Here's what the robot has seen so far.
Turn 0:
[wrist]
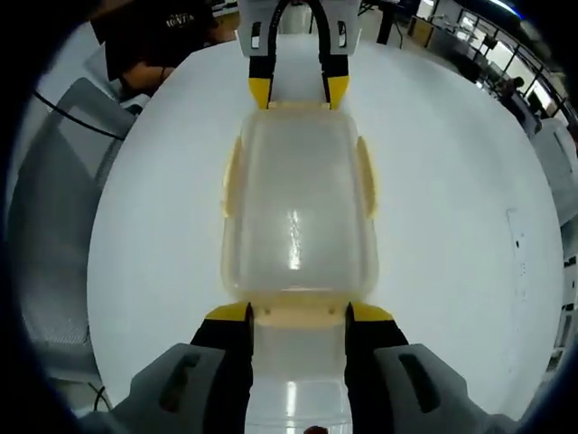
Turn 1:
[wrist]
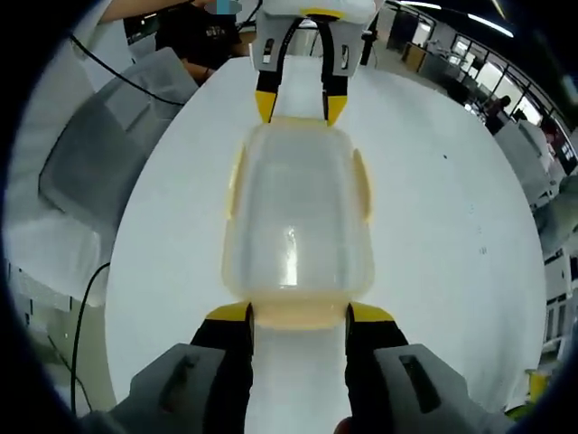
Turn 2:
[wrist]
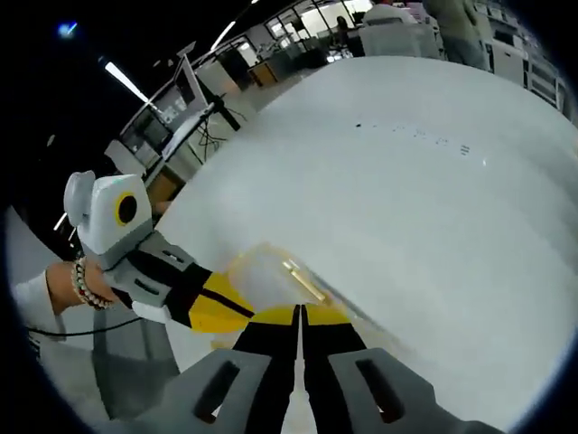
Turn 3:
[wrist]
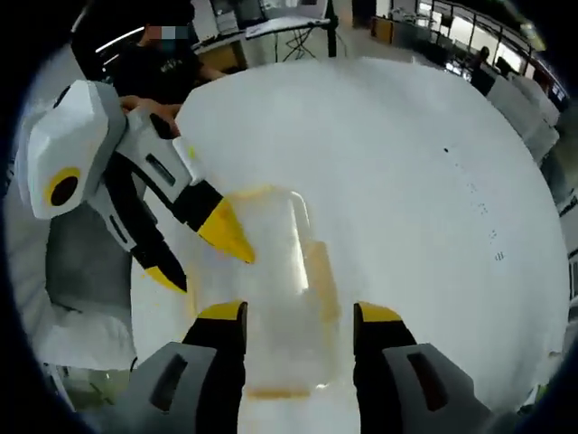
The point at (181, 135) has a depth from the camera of 35.5 cm.
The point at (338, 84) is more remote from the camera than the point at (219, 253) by 14.3 cm.
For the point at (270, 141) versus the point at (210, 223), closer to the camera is the point at (210, 223).
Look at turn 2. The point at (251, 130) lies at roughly 58.1 cm from the camera.
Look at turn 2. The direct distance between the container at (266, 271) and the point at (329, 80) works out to 70.0 cm.
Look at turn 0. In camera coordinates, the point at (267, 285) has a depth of 12.4 cm.
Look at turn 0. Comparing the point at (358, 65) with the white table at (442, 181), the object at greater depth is the point at (358, 65).
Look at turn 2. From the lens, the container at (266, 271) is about 25.5 cm away.
